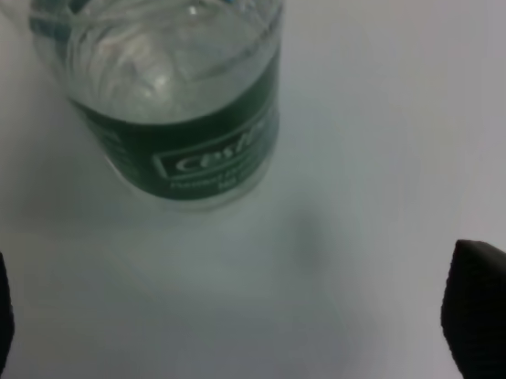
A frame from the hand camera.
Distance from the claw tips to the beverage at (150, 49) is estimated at 11 cm.
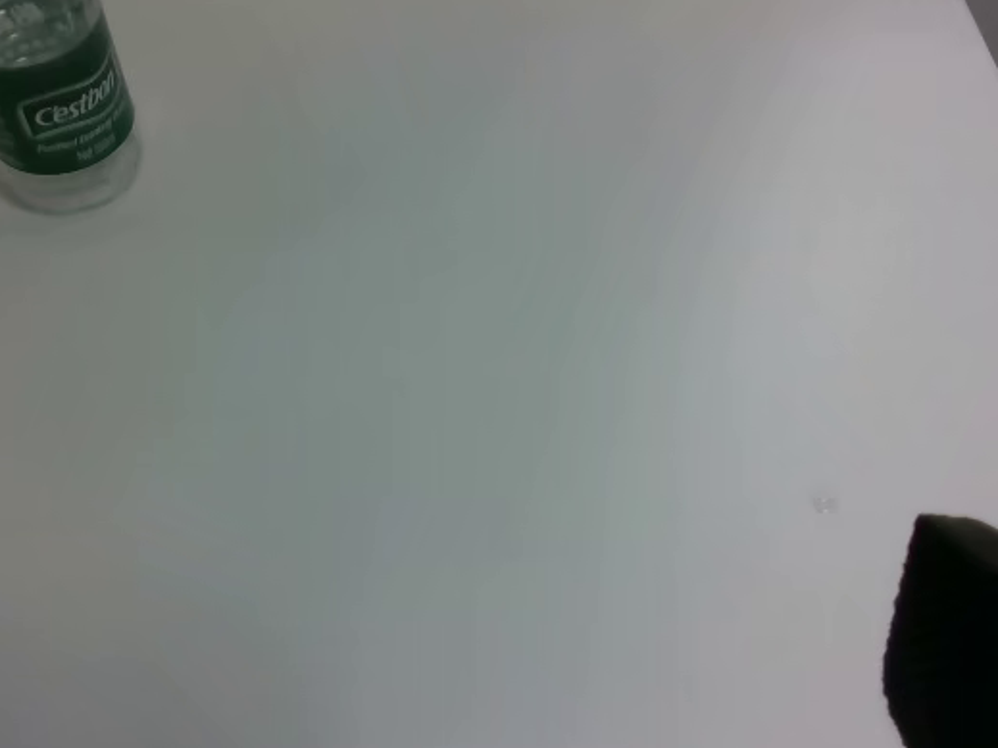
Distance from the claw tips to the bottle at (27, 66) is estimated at 34 cm.
